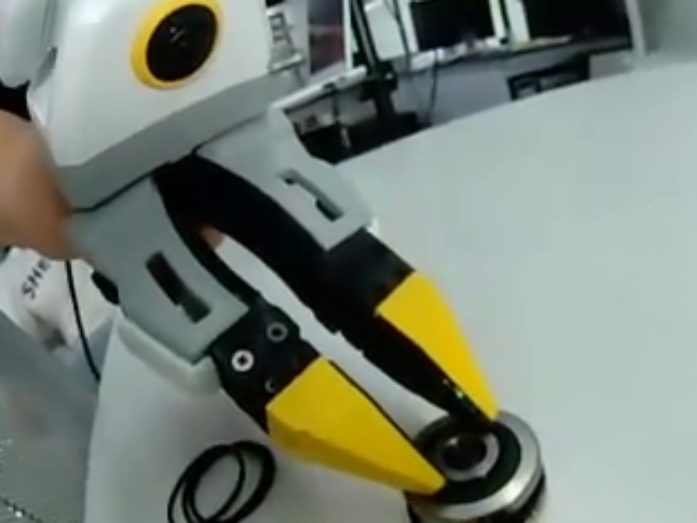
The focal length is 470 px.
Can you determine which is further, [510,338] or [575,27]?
[575,27]

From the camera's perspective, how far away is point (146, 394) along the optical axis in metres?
0.271

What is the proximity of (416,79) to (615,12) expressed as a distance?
1.283m

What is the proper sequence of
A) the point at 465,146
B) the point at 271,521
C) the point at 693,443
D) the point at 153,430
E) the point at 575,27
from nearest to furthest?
1. the point at 693,443
2. the point at 271,521
3. the point at 153,430
4. the point at 465,146
5. the point at 575,27

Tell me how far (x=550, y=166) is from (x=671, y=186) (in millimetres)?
121

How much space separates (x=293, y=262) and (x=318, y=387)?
0.047 meters

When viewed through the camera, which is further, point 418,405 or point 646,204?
point 646,204

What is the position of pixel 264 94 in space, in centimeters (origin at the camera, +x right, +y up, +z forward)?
(-3.0, 5.3, 14.6)

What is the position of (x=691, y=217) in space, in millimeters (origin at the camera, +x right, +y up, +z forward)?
(200, 30, 226)

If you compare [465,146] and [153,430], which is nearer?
[153,430]

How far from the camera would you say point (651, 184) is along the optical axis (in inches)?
11.19

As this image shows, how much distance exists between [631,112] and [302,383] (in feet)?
1.822

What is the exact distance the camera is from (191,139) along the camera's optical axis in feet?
0.445

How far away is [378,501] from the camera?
14.3 centimetres

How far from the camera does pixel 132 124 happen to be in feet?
0.367

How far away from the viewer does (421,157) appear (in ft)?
1.766

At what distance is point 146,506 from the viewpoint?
181 millimetres

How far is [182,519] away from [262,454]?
0.047 metres

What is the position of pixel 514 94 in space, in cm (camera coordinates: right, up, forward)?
(70.6, 76.6, 194.4)

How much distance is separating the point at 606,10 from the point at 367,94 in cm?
243.4

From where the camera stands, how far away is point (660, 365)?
14.3cm

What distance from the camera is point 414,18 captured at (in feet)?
7.896

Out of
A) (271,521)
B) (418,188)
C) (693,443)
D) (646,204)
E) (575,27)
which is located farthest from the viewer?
(575,27)
